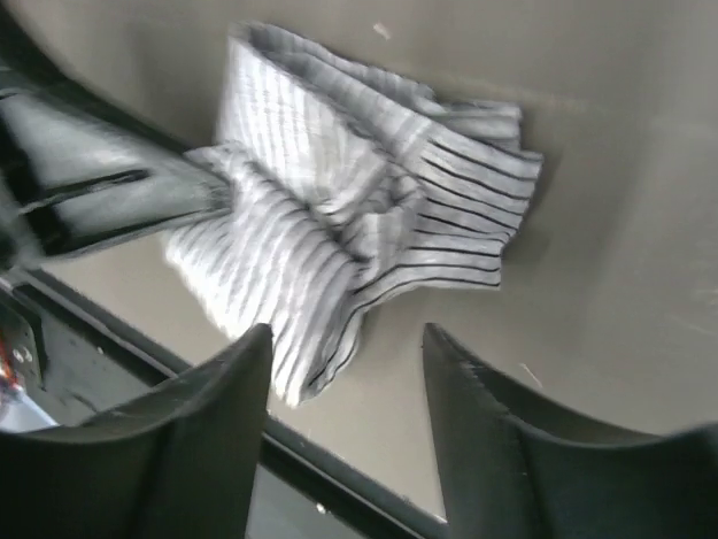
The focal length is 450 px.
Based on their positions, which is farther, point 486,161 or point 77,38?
point 77,38

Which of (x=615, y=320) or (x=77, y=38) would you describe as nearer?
(x=615, y=320)

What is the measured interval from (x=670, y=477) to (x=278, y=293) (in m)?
0.14

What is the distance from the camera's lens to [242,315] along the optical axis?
6.96 inches

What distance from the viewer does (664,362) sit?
13.2cm

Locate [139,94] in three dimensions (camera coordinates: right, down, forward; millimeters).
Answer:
(-109, -86, 221)

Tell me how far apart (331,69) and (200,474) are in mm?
131

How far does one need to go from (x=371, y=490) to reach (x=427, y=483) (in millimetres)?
42

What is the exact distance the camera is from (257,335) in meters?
0.13

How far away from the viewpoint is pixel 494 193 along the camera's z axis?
0.14 metres

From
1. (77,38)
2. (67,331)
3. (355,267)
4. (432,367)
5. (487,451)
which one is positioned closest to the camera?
(487,451)

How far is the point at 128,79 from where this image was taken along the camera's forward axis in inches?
8.76

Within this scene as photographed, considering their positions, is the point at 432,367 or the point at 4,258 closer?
the point at 432,367

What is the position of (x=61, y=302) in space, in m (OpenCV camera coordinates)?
(-0.239, 0.027, 0.357)

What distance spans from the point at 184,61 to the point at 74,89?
49 mm

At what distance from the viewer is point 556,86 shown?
12.6cm

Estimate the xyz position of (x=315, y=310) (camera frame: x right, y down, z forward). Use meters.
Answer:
(-0.015, 0.015, 0.158)

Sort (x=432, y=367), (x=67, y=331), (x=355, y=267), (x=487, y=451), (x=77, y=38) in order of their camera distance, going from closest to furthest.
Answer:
(x=487, y=451) → (x=432, y=367) → (x=355, y=267) → (x=77, y=38) → (x=67, y=331)

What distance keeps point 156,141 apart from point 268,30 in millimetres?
61

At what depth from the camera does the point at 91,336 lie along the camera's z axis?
33.6cm

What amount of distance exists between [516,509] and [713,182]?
101 millimetres

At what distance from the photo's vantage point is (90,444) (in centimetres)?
4.5

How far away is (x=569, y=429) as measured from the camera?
6.7cm
